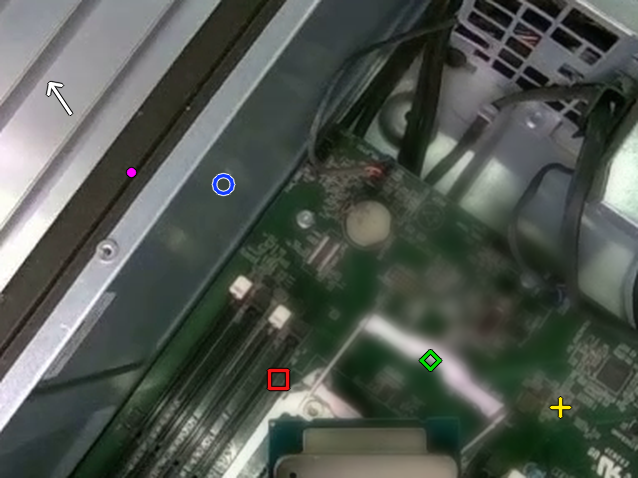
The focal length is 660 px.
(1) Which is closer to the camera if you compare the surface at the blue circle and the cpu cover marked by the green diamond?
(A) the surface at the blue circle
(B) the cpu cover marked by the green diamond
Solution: (A) the surface at the blue circle
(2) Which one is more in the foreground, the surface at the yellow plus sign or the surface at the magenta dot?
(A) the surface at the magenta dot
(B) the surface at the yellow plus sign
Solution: (A) the surface at the magenta dot
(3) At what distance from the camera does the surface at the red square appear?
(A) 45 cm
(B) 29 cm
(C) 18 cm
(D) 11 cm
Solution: (B) 29 cm
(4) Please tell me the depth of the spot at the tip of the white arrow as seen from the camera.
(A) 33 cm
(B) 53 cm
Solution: (A) 33 cm
